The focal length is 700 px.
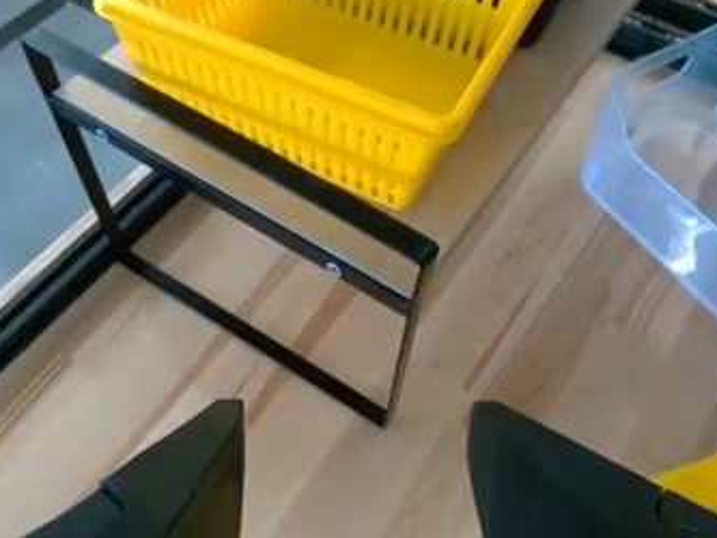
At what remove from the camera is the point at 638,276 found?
0.47 meters

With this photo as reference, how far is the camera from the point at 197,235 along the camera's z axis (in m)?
0.47

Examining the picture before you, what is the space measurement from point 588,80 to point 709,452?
313mm

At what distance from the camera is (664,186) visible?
0.44 m

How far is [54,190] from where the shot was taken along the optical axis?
1577 mm

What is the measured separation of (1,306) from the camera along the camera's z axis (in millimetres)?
404

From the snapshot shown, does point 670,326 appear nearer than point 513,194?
Yes

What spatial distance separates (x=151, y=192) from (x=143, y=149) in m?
0.16

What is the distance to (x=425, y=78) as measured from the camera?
0.33 meters

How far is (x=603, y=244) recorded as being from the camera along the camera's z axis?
48.6cm

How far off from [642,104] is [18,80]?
5.492ft

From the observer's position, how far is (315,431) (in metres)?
0.39

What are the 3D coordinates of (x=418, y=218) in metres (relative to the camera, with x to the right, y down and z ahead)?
(0.024, -0.021, 0.296)

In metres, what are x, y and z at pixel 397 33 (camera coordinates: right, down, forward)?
(0.018, -0.114, 0.347)

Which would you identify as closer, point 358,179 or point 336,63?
point 358,179

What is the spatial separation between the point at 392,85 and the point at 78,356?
243mm

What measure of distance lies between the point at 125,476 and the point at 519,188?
1.527ft

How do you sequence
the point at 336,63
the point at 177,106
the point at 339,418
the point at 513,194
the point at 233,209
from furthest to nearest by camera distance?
the point at 513,194, the point at 339,418, the point at 336,63, the point at 233,209, the point at 177,106

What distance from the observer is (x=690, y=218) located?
43.6 centimetres

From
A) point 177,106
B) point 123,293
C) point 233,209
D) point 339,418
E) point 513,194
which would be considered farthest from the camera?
point 513,194

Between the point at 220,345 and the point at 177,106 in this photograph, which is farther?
the point at 220,345

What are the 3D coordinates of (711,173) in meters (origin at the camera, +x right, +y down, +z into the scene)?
(0.256, -0.069, 0.532)

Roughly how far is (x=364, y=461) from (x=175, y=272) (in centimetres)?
17.4
